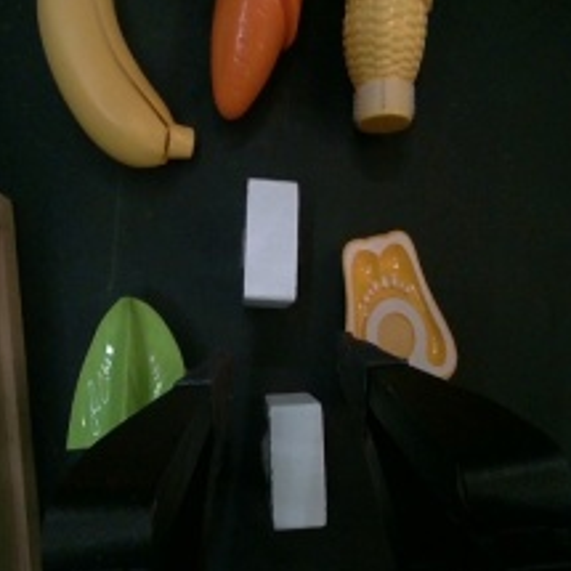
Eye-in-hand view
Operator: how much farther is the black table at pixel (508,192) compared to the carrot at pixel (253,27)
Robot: I'd say 3.6 centimetres.
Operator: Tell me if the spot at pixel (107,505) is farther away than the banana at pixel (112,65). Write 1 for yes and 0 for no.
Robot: 0
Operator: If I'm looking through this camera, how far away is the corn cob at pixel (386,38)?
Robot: The depth is 17.7 centimetres.
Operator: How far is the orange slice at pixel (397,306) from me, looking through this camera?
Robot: Approximately 18.0 centimetres.
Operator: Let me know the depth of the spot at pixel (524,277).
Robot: 20.6 centimetres or so.
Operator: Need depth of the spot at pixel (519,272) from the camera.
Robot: Its depth is about 20.6 centimetres.
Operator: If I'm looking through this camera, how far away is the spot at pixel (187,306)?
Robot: 18.8 centimetres, roughly.
